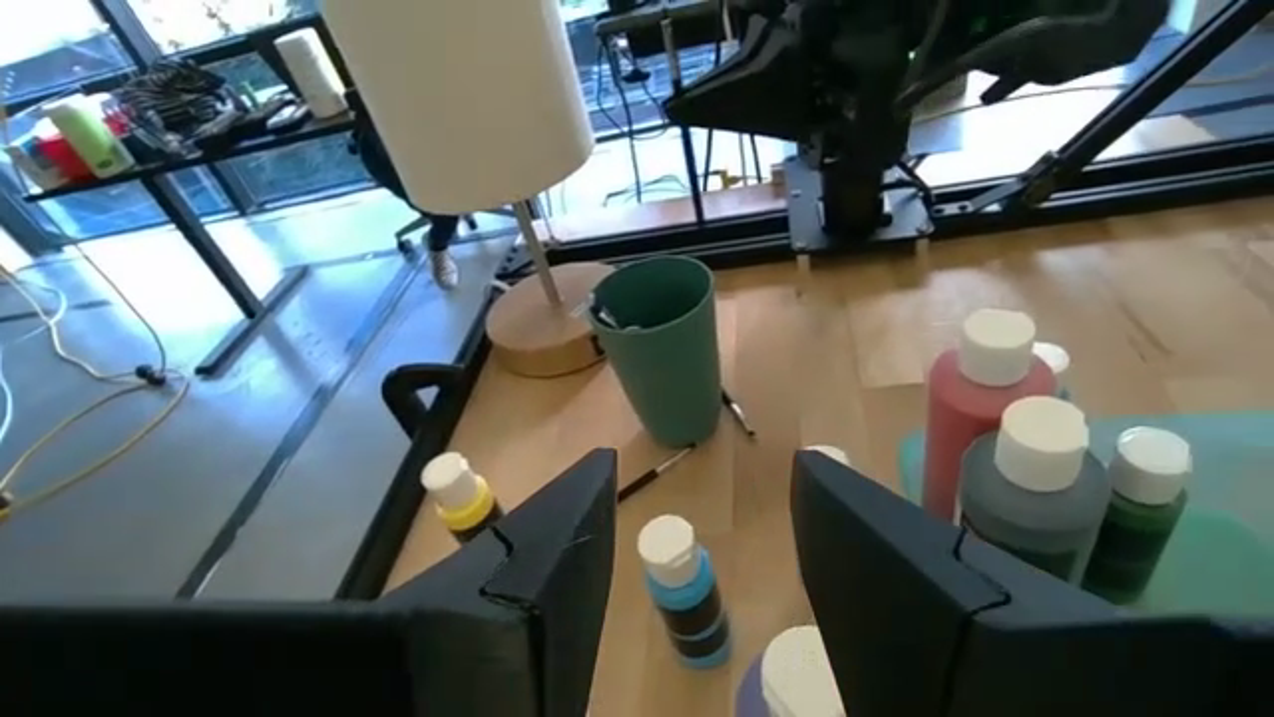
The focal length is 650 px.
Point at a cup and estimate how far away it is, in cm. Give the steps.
Position in the image: (651, 311)
Edge pixels: (648, 260), (661, 443)
Apparent span = √((661 − 648)² + (443 − 260)²) = 183 px
True span ≈ 13.1 cm
Distance = focal length × true span ÷ apparent span = 650 × 13.1 ÷ 183 = 46.5 cm
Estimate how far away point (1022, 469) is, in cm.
22.0
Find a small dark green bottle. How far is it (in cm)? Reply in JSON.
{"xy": [1151, 465], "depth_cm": 27.0}
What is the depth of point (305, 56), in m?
1.776
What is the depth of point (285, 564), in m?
1.651
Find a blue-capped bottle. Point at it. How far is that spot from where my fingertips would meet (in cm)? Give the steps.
Where the fingertips would meet: at (702, 478), depth ≈ 11.0 cm
Blue-capped bottle: at (679, 574), depth ≈ 29.7 cm
Forward = object depth − fingertip depth = 29.7 − 11.0 = 18.7 cm
Right of the fingertips ≈ 0.7 cm
Down from the fingertips ≈ 7.8 cm
Distance = √(forward² + right² + down²) = √(18.7² + 0.7² + 7.8²) = 20.3 cm
